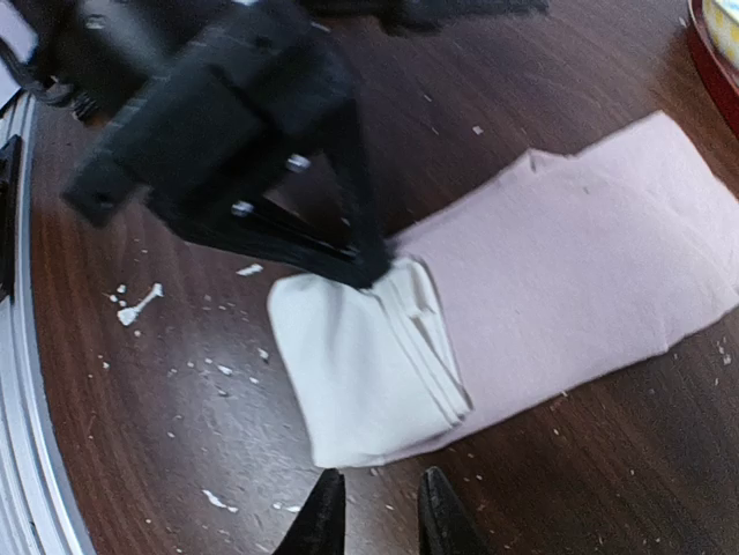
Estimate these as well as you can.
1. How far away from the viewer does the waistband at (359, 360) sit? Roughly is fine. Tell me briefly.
The camera is 6 inches from the waistband at (359, 360).
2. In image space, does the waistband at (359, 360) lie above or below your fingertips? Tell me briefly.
In the picture, the waistband at (359, 360) is above the fingertips.
